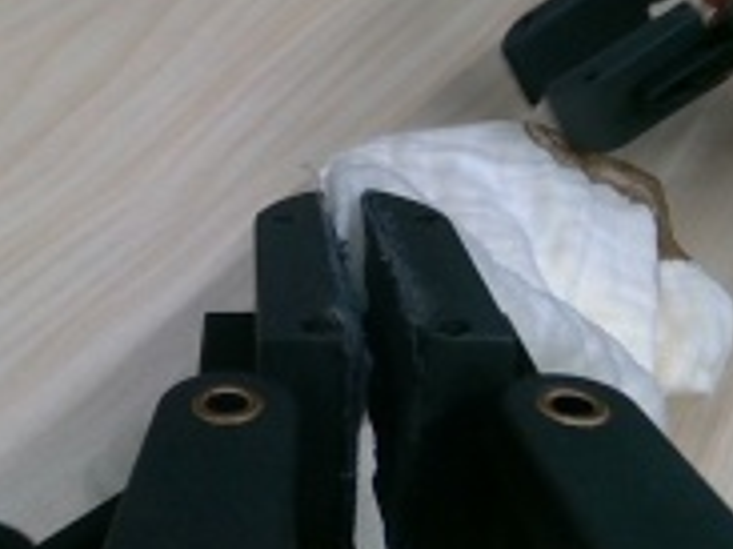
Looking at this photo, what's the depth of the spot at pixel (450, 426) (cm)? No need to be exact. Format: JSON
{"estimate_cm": 8}
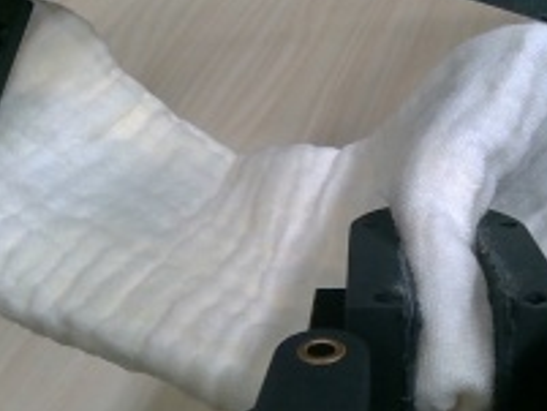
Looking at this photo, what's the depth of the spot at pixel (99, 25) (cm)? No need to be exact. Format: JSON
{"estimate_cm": 41}
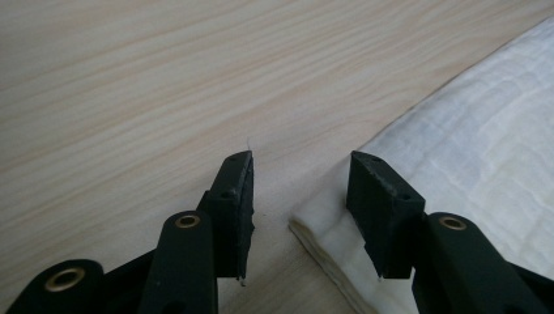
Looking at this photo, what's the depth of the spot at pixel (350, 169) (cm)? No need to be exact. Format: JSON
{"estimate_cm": 10}
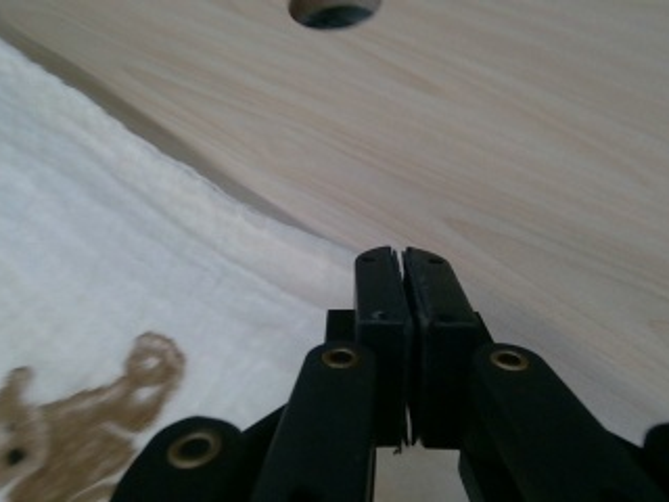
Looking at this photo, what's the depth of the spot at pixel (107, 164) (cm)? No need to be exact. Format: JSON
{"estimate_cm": 20}
